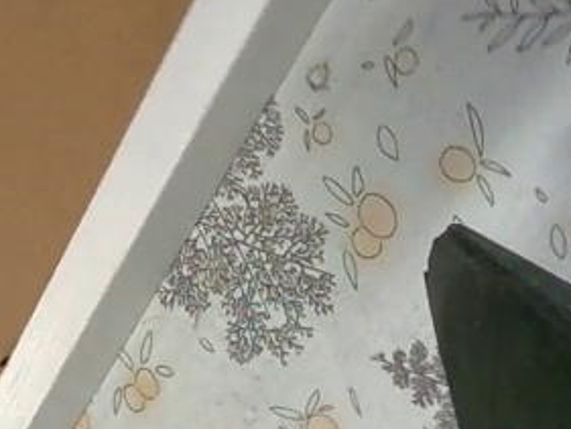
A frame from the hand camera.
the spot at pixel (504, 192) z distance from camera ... 198mm
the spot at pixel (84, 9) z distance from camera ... 230mm
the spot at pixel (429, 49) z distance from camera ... 202mm
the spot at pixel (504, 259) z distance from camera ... 127mm
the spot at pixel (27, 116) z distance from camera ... 249mm
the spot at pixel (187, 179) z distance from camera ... 226mm
